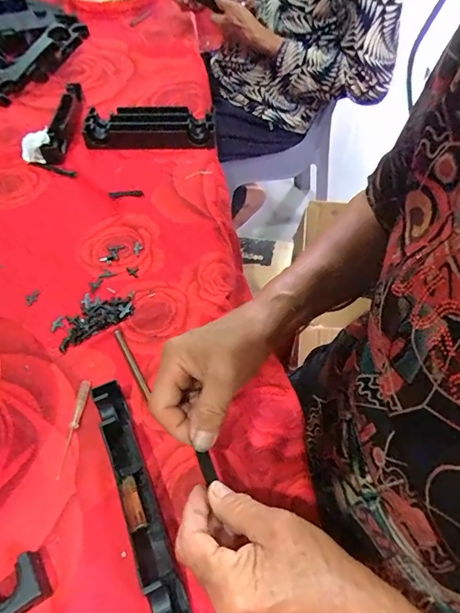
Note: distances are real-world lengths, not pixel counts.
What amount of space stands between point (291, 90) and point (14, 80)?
0.505 metres

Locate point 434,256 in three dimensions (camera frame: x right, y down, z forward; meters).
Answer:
(0.113, -0.028, 0.233)

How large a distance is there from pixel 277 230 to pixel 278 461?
97.1 centimetres

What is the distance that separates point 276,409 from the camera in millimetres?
422

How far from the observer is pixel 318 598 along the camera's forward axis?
0.212 m

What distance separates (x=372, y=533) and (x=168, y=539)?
149 millimetres

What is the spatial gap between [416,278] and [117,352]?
0.933ft

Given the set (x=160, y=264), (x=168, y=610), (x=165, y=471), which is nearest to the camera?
(x=168, y=610)

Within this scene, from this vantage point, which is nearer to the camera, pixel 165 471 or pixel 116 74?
pixel 165 471

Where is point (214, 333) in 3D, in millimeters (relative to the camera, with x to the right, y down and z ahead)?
(-11, 19, 299)

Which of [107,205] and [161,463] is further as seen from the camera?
[107,205]

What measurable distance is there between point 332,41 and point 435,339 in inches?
28.06

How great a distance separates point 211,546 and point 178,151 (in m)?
0.548

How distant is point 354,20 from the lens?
0.686 meters

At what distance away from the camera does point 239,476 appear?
13.39 inches

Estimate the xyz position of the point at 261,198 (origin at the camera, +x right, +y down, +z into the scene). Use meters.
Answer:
(0.090, -0.307, 1.194)

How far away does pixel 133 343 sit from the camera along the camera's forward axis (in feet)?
1.379

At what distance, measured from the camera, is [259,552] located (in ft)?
0.753

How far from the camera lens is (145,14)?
0.910 m

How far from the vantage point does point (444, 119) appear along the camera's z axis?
23.4 cm

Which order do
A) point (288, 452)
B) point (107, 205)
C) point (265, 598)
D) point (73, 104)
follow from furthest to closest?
point (73, 104), point (107, 205), point (288, 452), point (265, 598)

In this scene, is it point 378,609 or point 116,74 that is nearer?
point 378,609

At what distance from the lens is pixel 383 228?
380 millimetres
